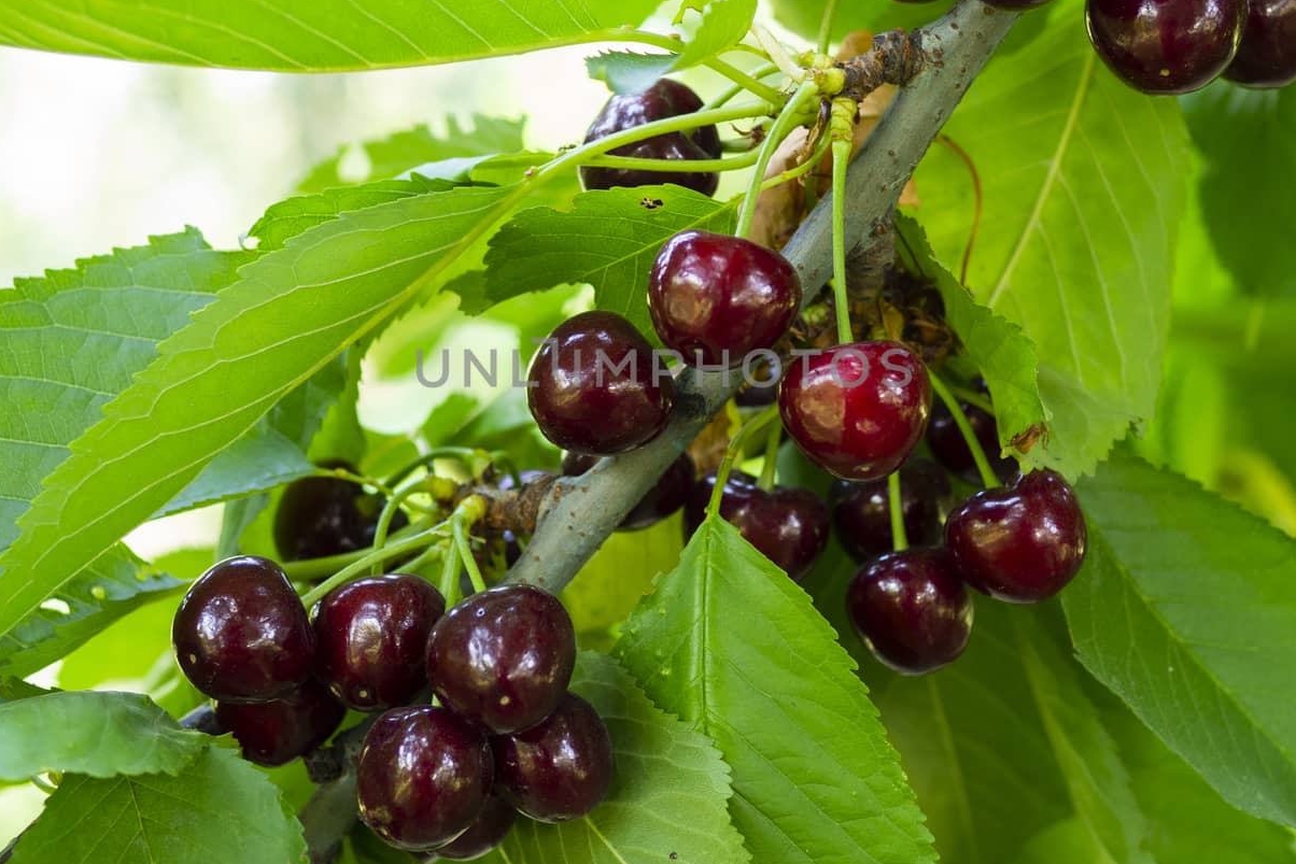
Input: does the green leaf @ x=234, y=379 sit further than 20cm away from the lens
(A) Yes
(B) No
Output: A
Input: Tell me the distance between the green leaf @ x=234, y=379 and the green cherry stem @ x=841, y=238.
(A) 18.8cm
(B) 39.9cm
(C) 4.2cm
(D) 8.9cm
Output: D
Input: I need to know which is nearer the camera, the surface at x=1004, y=223 or the ripe cherry on branch @ x=1167, y=17.
(A) the surface at x=1004, y=223
(B) the ripe cherry on branch @ x=1167, y=17
Output: B
Input: What distance is the green cherry stem @ x=841, y=238 from the camera at?
(A) 15.3cm
(B) 29.3cm
Output: B
Input: Give me the direct distance from the surface at x=251, y=4 to the ripe cherry on branch @ x=1167, y=17.
(A) 6.9cm
(B) 13.5cm
Output: B
Input: How much distance lies between the surface at x=220, y=654 and the surface at x=1004, y=223, point to point?
(A) 31.4cm
(B) 16.4cm
Output: B
Input: camera to the surface at x=251, y=4 distance pls
(A) 47.7cm
(B) 27.8cm
Output: B
